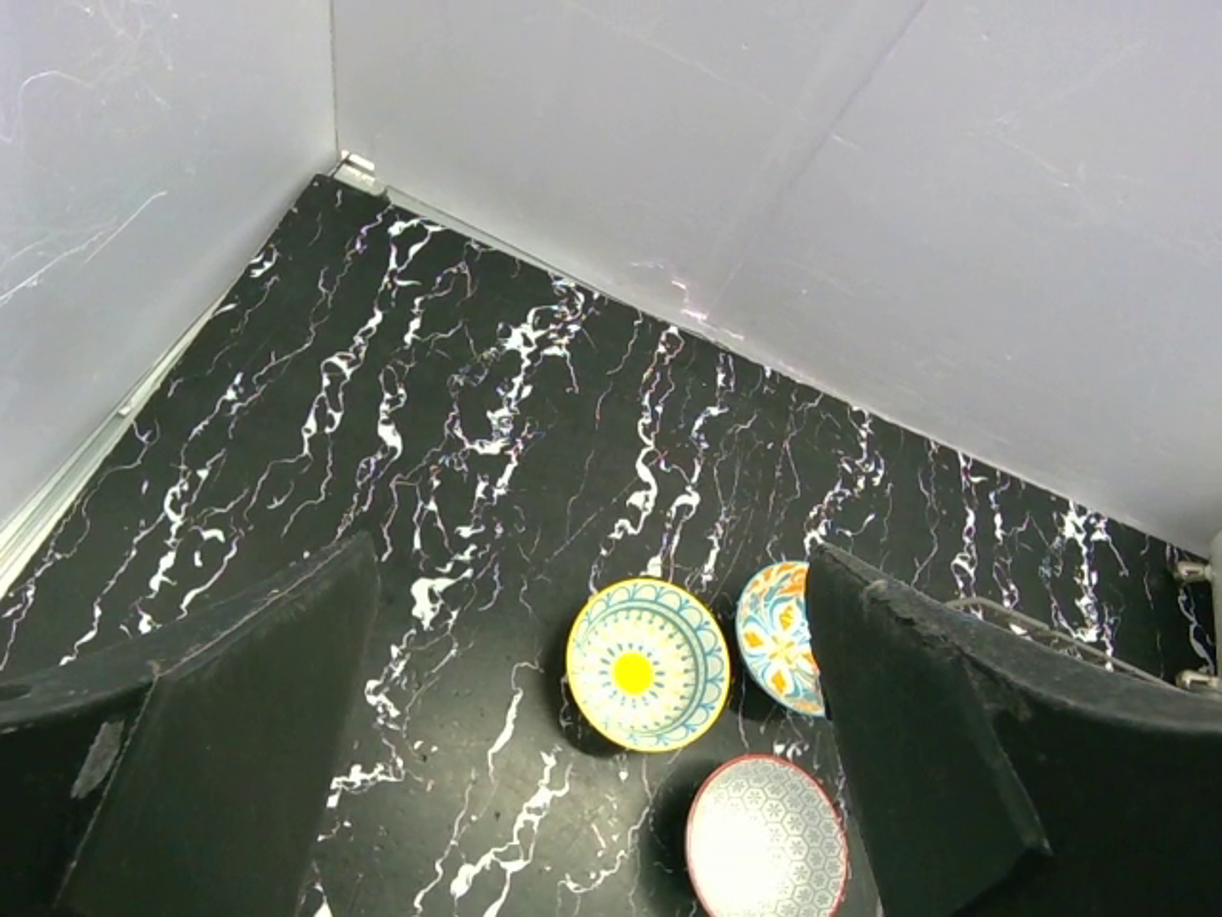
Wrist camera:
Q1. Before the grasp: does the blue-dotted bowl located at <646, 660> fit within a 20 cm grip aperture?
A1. yes

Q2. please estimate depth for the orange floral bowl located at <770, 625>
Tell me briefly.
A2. Looks like 62.4 cm.

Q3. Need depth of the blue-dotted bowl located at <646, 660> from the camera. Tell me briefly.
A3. That's 58.0 cm.

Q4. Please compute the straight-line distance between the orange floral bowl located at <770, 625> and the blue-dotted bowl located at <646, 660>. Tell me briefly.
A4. About 11.6 cm.

